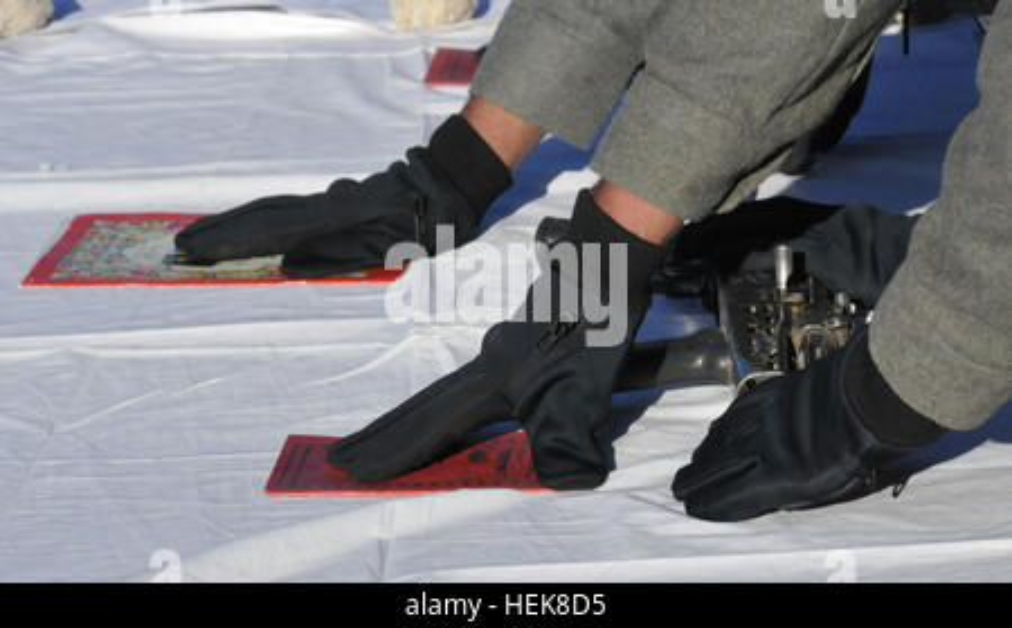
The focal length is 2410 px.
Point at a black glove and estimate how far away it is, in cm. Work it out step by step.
Position in the image: (360, 210)
Opposite edges: (181, 250), (509, 174)
Size in the image = √((509 − 181)² + (250 − 174)²) = 337 px
Physical size ≈ 27.2 cm
Depth = focal length × physical size ÷ size in the image = 2410 × 27.2 ÷ 337 = 194.5 cm
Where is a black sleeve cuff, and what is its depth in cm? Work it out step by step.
Position in the image: (884, 404)
Opposite edges: (848, 356), (920, 446)
Size in the image = √((920 − 848)² + (446 − 356)²) = 115 px
Physical size ≈ 7.1 cm
Depth = focal length × physical size ÷ size in the image = 2410 × 7.1 ÷ 115 = 148.8 cm
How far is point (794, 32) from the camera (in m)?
1.488
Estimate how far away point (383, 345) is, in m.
1.791
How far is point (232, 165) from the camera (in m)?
2.199
